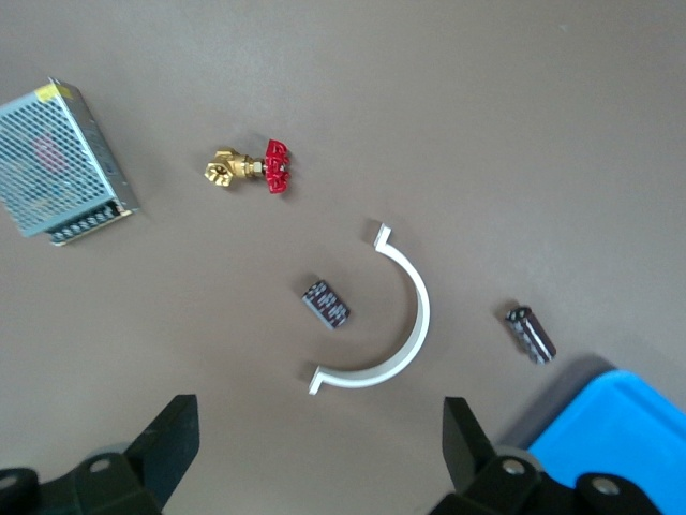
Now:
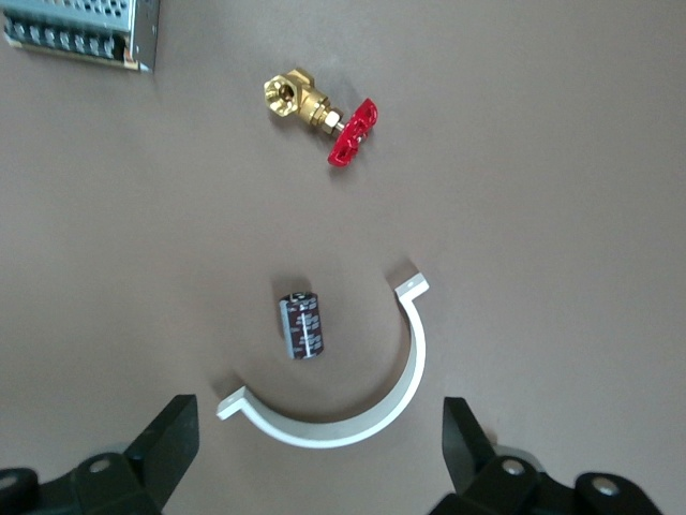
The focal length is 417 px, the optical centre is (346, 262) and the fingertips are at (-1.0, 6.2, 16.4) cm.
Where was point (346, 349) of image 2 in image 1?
[368, 302]
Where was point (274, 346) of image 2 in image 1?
[318, 328]
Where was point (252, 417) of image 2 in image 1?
[334, 382]
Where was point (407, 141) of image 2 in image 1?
[317, 144]
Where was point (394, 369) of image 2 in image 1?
[409, 297]
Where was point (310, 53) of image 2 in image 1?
[220, 133]
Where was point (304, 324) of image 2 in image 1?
[325, 302]
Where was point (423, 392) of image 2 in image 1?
[437, 303]
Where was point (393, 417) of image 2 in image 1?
[425, 330]
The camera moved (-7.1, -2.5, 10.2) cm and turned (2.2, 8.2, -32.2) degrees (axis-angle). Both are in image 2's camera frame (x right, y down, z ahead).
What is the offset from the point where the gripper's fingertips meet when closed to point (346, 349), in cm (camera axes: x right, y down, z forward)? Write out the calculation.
In image 1: (368, 302)
Lens distortion: small
Corrected for the turn = (368, 302) rotated by (-2.2, -8.2, 32.2) degrees = (282, 307)
Disparity in x = 282 - 346 = -64 px
Pixels from centre = 282 - 346 = -64 px
Depth = (focal length * move right - pixels from centre * move ahead) / disparity = (417 * (-7.1) - (-64) * 10.2) / (-64) = (-2960.7 - (-652.8)) / (-64) = -2307.9 / (-64) = 36.1 cm
Right of the camera = (x - centre x) * depth / focal length = (346 - 346) * 36.1 / 417 = 0.0 cm
Down from the camera = (y - centre y) * depth / focal length = (349 - 262) * 36.1 / 417 = 7.5 cm
Offset = (right, down, depth) - fingertips = (0.0, 7.5, 36.1) - (-1.0, 6.2, 16.4) = (1.0, 1.3, 19.7) cm
Would the fingertips close on that exact spot? no
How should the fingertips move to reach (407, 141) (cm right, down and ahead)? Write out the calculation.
In image 1: (317, 144)
Lens distortion: small
Corrected for the turn = (317, 144) rotated by (-2.2, -8.2, 32.2) degrees = (323, 146)
Disparity in x = 323 - 407 = -84 px
Pixels from centre = 323 - 346 = -23 px
Depth = (focal length * move right - pixels from centre * move ahead) / disparity = (417 * (-7.1) - (-23) * 10.2) / (-84) = (-2960.7 - (-234.6)) / (-84) = -2726.1 / (-84) = 32.5 cm
Right of the camera = (x - centre x) * depth / focal length = (407 - 346) * 32.5 / 417 = 4.8 cm
Down from the camera = (y - centre y) * depth / focal length = (141 - 262) * 32.5 / 417 = -9.4 cm
Offset = (right, down, depth) - fingertips = (4.8, -9.4, 32.5) - (-1.0, 6.2, 16.4) = (5.8, -15.6, 16.1) cm
Would the fingertips close on that exact spot? no
